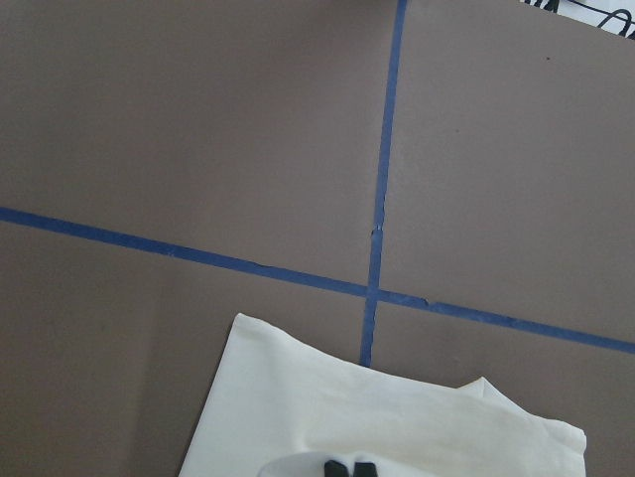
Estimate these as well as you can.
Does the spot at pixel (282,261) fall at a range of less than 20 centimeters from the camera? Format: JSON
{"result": false}

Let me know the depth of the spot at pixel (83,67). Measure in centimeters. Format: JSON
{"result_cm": 40.3}

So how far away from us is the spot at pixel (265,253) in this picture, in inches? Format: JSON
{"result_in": 15.0}

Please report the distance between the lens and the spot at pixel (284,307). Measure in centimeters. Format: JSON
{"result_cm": 36.7}

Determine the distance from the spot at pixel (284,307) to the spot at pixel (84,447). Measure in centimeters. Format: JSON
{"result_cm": 16.5}

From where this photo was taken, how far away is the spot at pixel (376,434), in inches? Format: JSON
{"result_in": 13.7}

